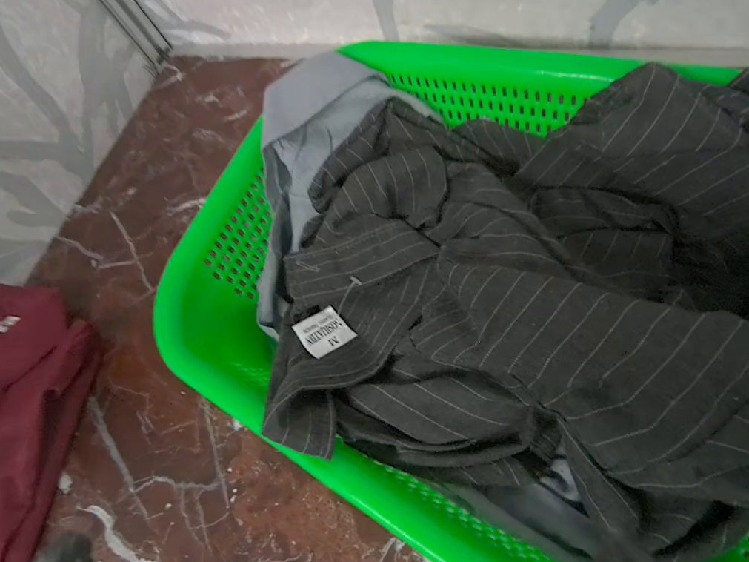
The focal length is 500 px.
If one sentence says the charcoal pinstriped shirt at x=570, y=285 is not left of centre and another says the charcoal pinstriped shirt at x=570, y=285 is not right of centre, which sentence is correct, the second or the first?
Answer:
the first
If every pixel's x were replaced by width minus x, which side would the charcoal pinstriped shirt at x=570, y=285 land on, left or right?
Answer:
left
